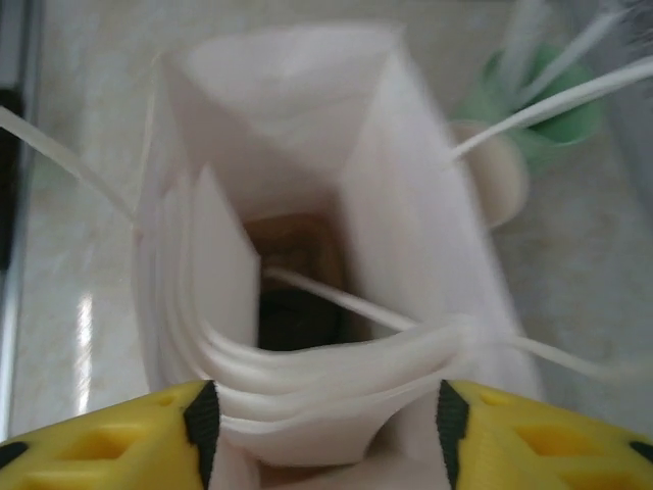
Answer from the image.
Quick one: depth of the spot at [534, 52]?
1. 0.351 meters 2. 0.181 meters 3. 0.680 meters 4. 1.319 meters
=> 1.
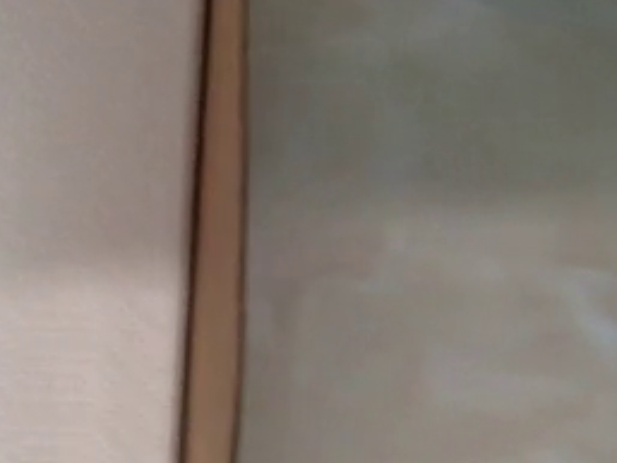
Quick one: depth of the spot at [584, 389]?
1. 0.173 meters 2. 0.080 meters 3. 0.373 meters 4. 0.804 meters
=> 1.
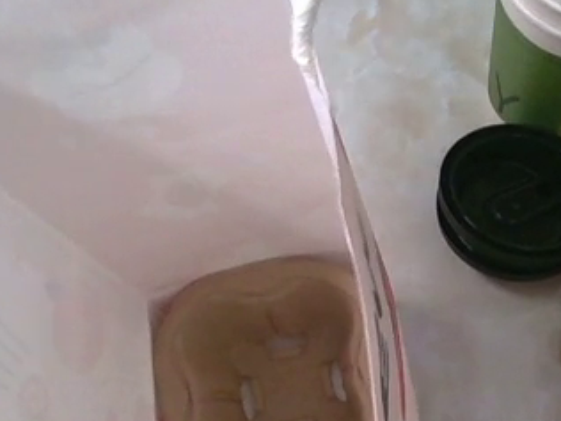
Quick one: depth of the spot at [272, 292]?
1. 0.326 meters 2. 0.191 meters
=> 1.
